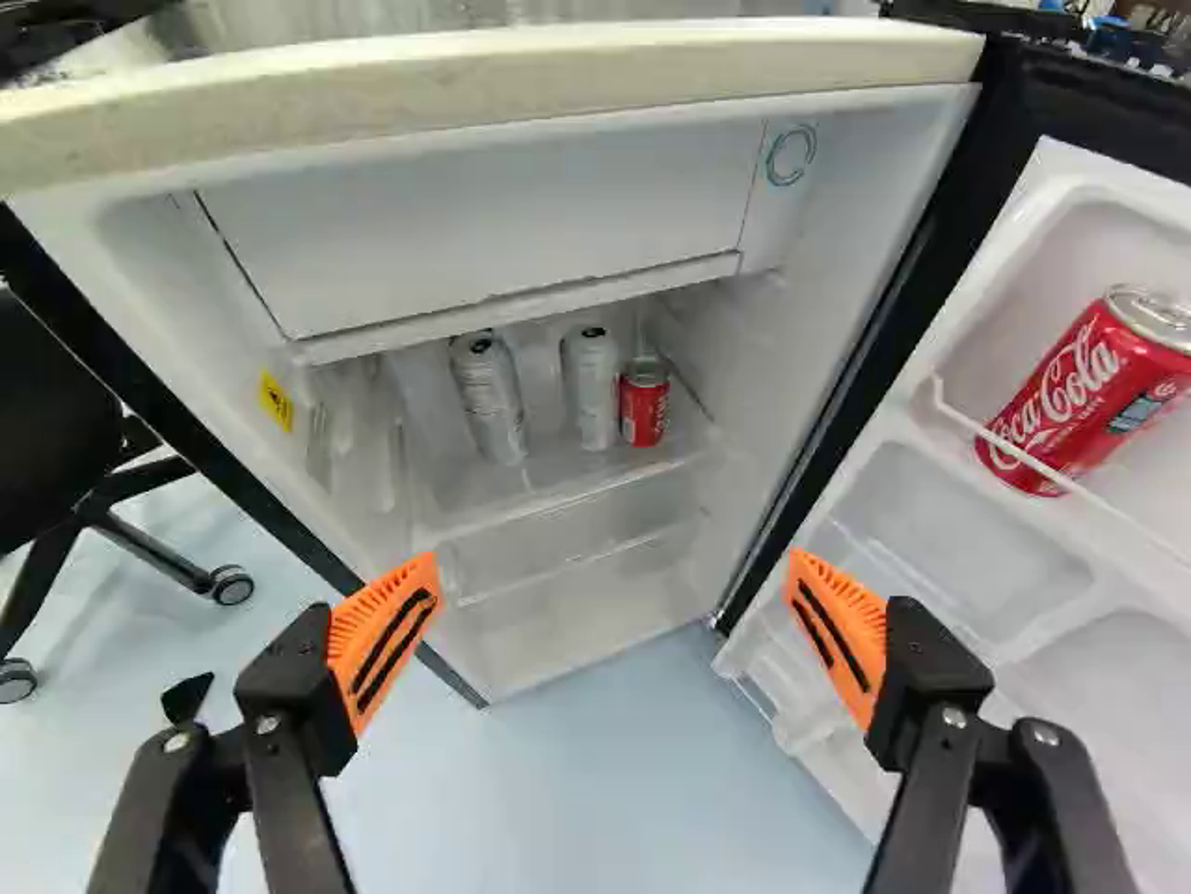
Question: The small red can at (642, 403) width?
Answer: 5.6 centimetres

Question: Which has more distance from the camera: the small red can at (642, 403) or the larger red can at (1097, 392)?
Answer: The small red can

Question: Length of the small red can at (642, 403) (longest side)?
Answer: 10.8 centimetres

